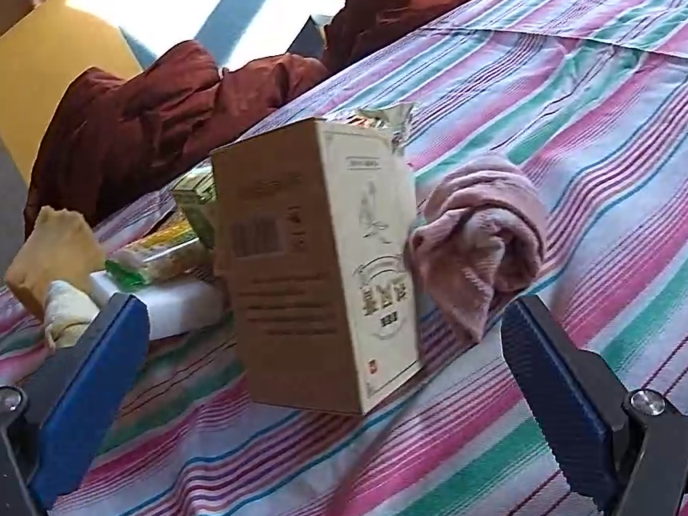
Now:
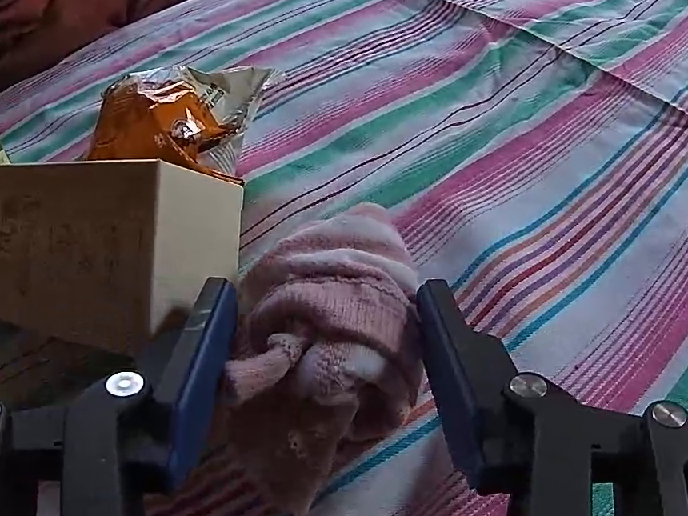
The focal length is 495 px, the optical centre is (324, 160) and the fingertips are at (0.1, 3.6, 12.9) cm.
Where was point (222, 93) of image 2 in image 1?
[383, 122]
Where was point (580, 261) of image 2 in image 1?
[640, 171]
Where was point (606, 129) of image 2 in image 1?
[653, 90]
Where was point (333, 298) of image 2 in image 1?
[480, 189]
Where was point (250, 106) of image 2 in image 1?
[404, 127]
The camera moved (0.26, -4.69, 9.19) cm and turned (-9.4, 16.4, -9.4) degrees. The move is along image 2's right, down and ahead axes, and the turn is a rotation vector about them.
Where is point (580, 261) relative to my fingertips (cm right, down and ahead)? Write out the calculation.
Match in image 1: (640, 171)
Lens distortion: large, but it has little effect on this depth
With the camera's turn undone = (640, 171) rotated by (9.4, -16.4, 9.4) degrees = (469, 128)
Parallax in y = 128 - 261 = -133 px
Pixels from centre = 128 - 160 = -32 px
Depth = (focal length * move down - pixels from centre * move ahead) / parallax = (495 * (-4.69) - (-32) * 9.19) / (-133) = (-2321.55 - (-294.08)) / (-133) = -2027.47 / (-133) = 15.2 cm
Right of the camera ≈ 8.8 cm
Down from the camera ≈ 3.5 cm
From the fingertips = (right, down, depth) - fingertips = (8.8, 3.5, 15.2) - (0.1, 3.6, 12.9) = (8.7, -0.1, 2.3) cm
Between the fingers? no
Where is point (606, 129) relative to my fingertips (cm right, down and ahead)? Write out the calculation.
Match in image 1: (653, 90)
Lens distortion: too large to triangulate
Depth by eye ≈ 20.3 cm
Right of the camera ≈ 13.1 cm
Down from the camera ≈ -1.5 cm
From the fingertips = (right, down, depth) - fingertips = (13.1, -1.5, 20.3) - (0.1, 3.6, 12.9) = (13.0, -5.1, 7.4) cm
Between the fingers? no
